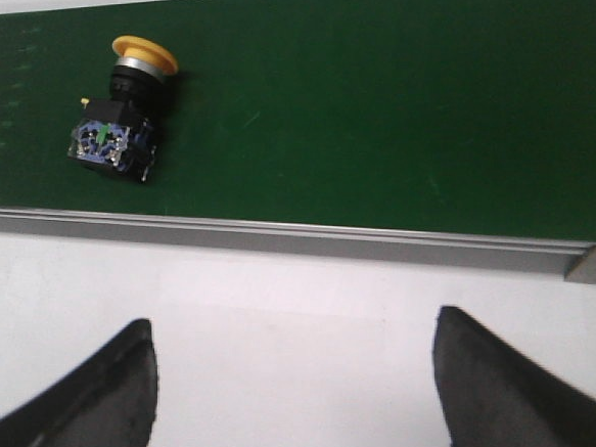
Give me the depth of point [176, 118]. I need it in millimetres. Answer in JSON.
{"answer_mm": 307}
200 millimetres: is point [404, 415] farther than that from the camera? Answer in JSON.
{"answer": true}
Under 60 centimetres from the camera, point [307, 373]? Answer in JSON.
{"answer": true}
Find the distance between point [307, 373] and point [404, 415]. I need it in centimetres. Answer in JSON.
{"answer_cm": 6.0}
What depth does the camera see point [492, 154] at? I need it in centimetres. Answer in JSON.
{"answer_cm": 25.0}
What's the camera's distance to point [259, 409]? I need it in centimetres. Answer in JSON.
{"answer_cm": 31.0}
